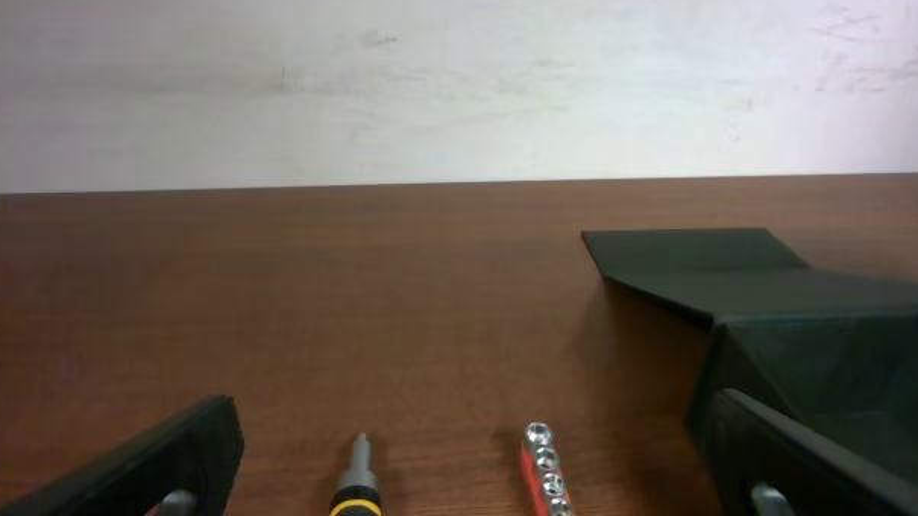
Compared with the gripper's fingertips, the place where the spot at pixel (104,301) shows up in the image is higher.
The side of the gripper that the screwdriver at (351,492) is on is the left.
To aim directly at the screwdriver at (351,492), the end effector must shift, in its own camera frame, down.
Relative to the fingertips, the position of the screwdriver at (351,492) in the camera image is lower.
